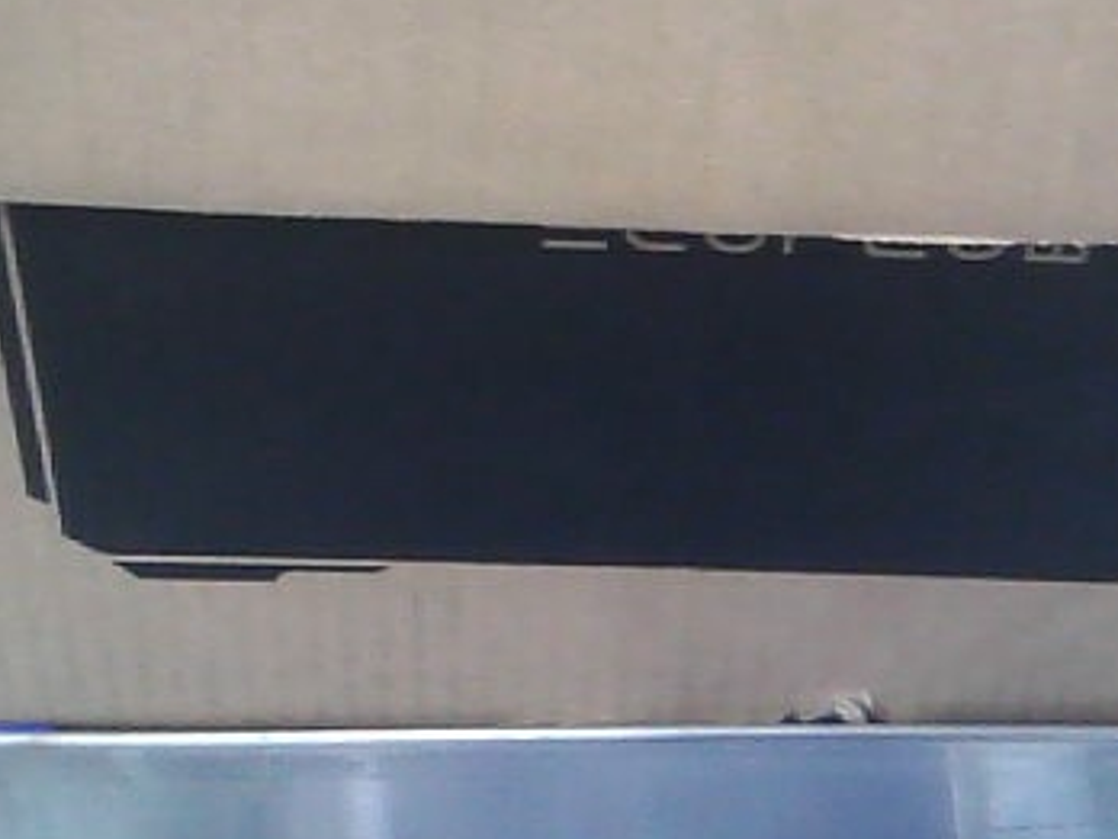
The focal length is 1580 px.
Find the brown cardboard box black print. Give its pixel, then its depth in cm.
(351, 226), 24.0 cm
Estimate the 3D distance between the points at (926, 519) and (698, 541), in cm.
3.9
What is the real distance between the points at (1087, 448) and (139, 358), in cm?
15.5
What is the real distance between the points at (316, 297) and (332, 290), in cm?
0.3
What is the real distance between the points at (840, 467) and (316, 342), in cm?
8.8
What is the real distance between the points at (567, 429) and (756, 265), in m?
0.04
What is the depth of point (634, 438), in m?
0.26
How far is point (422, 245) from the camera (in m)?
0.24
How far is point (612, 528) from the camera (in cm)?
27.1
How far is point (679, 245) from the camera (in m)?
0.24
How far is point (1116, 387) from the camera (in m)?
0.26
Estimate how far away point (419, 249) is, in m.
0.24
